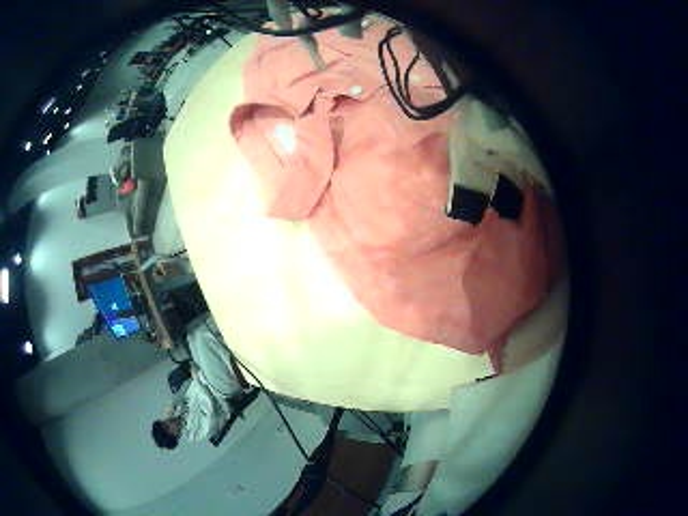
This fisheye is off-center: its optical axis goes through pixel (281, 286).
- estimated 3D distance, point (183, 392) to point (155, 188) (m): 3.043
- estimated 3D distance, point (362, 192) to point (407, 222) (m): 0.047
- estimated 3D distance, point (211, 267) to point (207, 194) (m): 0.141
- depth of point (155, 188) (m): 2.012
- greater camera distance (point (183, 392), point (207, 194)): point (183, 392)
- shallower of point (222, 170) and point (211, 267): point (222, 170)
